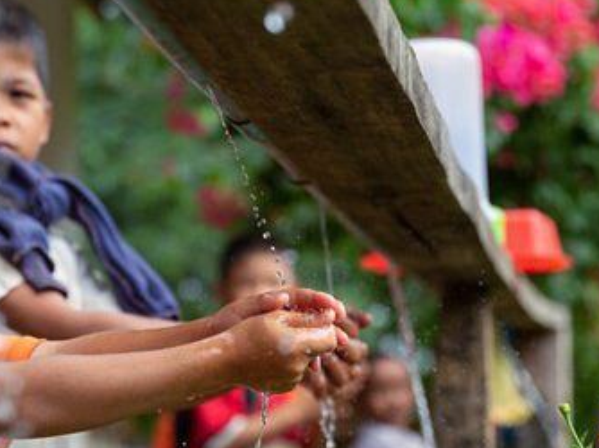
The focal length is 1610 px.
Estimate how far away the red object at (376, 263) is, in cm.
398.2
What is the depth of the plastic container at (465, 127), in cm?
356.1
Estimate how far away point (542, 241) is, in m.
4.141
